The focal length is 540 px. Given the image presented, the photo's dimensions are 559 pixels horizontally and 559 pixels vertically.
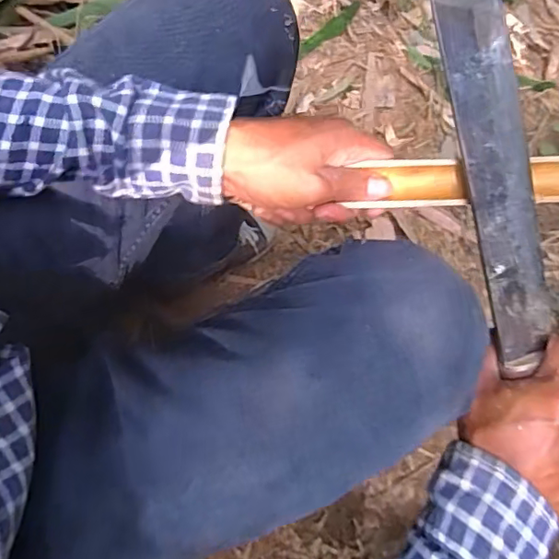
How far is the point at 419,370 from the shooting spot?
0.31 m

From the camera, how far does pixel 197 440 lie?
0.34m

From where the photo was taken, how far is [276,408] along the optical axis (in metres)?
0.33

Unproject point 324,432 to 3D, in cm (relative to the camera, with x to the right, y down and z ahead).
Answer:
(2.6, 7.9, 32.2)

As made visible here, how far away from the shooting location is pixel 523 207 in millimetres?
336

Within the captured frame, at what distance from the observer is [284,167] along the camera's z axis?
307 mm

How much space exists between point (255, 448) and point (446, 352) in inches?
4.74

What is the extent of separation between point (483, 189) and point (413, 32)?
1.30 metres

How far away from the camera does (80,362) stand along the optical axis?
0.42m

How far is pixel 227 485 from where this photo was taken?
1.129 ft

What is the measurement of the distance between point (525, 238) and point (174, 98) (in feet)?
0.79

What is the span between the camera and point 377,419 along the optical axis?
1.041 ft

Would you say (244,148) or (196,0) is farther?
(196,0)

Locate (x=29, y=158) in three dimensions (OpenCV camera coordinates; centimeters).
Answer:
(-14.8, -7.4, 31.9)

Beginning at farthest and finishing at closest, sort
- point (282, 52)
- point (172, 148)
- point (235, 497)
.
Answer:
point (282, 52), point (235, 497), point (172, 148)

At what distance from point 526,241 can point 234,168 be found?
0.630ft

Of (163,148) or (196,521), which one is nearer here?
(163,148)

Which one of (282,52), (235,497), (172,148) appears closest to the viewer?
(172,148)

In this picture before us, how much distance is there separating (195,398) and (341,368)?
0.303ft

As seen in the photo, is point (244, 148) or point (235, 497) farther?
point (235, 497)

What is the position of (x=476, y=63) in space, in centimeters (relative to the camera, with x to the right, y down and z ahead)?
(11.8, -12.9, 29.9)

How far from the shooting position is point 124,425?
0.38m

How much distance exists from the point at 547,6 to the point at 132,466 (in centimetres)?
213.4
